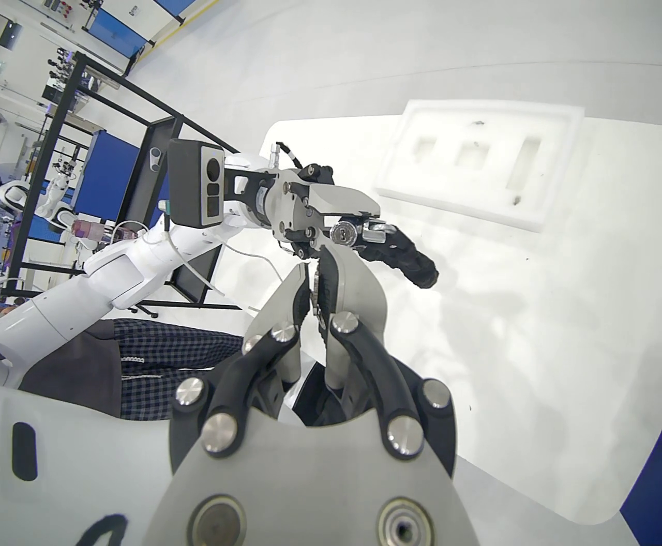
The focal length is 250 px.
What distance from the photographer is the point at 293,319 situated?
0.099 m

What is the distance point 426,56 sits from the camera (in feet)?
3.866

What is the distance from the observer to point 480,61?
3.388 feet

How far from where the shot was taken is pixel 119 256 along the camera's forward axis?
397 millimetres

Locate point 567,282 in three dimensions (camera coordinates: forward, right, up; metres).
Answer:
(0.354, 0.371, -0.027)

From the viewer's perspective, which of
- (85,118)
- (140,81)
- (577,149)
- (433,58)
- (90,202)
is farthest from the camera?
(85,118)

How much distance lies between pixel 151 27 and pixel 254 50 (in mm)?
2922

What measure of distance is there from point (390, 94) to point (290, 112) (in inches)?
28.42

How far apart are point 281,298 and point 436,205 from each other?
1.475 ft

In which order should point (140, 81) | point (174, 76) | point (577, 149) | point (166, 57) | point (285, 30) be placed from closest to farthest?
point (577, 149) → point (285, 30) → point (174, 76) → point (166, 57) → point (140, 81)

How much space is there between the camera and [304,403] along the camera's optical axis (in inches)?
33.49

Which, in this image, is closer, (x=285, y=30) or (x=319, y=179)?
(x=319, y=179)

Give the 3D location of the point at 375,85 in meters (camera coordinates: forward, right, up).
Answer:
(1.313, 0.275, 0.988)

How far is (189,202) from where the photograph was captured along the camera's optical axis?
199mm

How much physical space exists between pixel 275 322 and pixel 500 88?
139.6cm

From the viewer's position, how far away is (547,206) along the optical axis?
1.153 ft

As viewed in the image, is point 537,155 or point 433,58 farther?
point 433,58

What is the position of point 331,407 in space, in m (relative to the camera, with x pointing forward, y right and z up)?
(0.843, 0.022, -0.495)

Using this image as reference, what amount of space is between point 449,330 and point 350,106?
54.87 inches

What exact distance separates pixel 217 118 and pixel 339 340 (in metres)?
2.690

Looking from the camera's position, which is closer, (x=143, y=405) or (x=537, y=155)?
(x=537, y=155)

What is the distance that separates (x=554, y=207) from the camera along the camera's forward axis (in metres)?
0.379

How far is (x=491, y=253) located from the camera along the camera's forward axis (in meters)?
0.418
